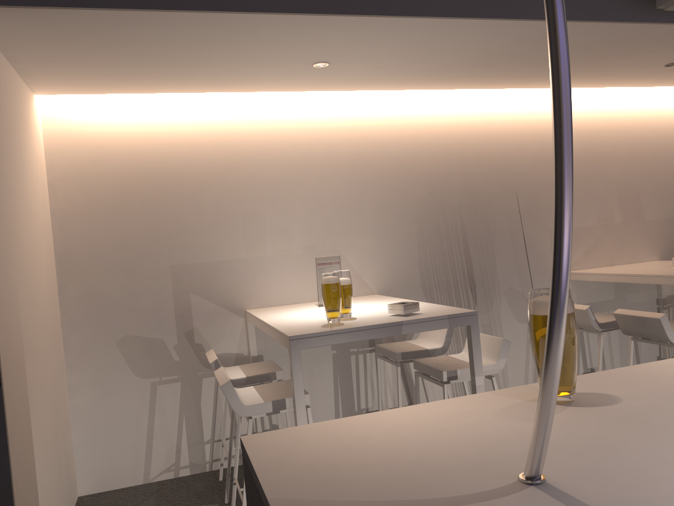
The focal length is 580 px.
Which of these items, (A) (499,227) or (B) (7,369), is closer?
(B) (7,369)

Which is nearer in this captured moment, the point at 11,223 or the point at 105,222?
the point at 11,223

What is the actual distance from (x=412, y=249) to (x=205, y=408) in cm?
193

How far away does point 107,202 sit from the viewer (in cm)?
391

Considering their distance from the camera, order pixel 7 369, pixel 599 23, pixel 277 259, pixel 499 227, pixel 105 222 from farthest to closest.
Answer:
1. pixel 499 227
2. pixel 277 259
3. pixel 105 222
4. pixel 599 23
5. pixel 7 369

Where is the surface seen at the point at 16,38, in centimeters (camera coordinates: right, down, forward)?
(-151, -101, 275)

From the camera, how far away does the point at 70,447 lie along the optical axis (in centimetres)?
372

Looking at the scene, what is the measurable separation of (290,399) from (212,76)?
2.02 meters

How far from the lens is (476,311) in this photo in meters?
3.01

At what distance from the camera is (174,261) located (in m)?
4.03

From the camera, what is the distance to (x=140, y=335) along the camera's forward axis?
396 cm

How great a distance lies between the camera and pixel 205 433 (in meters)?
4.08

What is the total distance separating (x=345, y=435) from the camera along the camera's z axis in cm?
121

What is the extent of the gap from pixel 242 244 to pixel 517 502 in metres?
3.48

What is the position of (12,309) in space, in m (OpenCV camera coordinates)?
(-1.48, 0.26, 2.67)

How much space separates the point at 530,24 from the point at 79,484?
156 inches

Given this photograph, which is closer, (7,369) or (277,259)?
(7,369)

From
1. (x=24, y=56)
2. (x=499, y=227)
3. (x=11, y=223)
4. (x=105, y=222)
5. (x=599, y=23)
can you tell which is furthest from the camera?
(x=499, y=227)

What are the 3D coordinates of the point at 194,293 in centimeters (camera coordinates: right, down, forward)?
(-99, 28, 407)

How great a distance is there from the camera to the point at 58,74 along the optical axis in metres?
3.32

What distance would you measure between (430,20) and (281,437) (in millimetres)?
2451

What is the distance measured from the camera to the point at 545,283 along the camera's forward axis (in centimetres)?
489

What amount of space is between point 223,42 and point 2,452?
2.17 m
